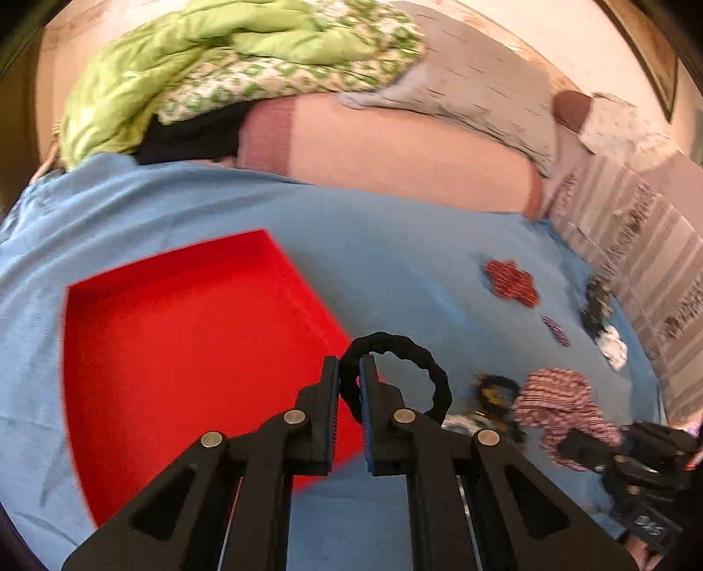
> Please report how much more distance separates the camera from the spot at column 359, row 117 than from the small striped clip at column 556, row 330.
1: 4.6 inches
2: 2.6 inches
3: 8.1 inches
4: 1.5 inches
1
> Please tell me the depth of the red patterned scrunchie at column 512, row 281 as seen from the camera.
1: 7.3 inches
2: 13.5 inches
2
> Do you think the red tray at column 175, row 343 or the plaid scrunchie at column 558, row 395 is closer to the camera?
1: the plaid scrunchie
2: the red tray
1
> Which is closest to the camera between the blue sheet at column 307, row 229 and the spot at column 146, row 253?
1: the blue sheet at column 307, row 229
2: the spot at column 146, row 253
2
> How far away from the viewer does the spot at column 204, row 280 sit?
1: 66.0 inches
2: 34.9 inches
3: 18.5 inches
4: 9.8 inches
4
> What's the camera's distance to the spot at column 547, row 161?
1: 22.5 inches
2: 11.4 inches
1
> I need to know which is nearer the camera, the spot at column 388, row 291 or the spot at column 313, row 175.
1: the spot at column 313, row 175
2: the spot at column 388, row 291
2
